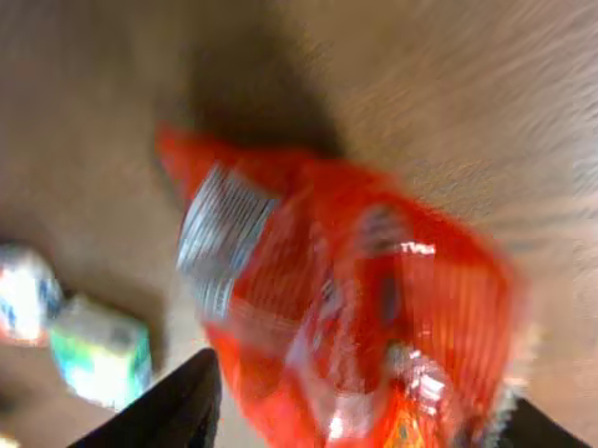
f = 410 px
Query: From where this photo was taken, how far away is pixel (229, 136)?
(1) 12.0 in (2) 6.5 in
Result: 2
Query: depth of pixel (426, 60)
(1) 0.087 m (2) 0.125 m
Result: 2
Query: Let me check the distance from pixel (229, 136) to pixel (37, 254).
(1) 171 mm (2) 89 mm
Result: 1
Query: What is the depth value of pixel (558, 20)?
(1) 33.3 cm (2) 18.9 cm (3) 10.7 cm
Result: 3
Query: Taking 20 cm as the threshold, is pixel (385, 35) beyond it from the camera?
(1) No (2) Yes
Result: 1
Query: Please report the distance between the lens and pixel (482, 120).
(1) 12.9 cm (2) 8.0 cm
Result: 1
